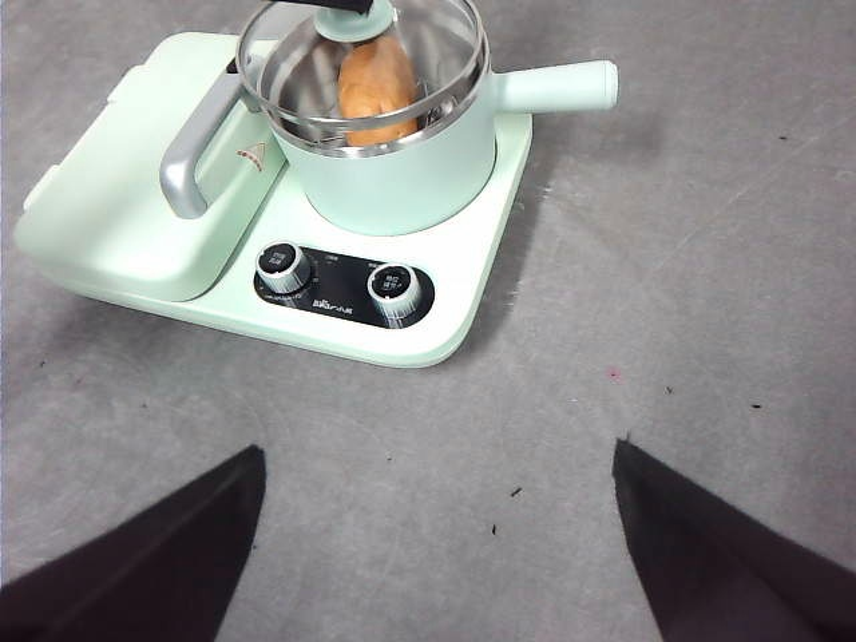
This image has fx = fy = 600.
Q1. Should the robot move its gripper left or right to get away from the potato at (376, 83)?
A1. right

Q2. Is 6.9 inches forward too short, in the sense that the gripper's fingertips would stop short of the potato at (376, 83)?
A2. Yes.

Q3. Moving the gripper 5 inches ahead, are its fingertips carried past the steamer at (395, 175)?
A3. No.

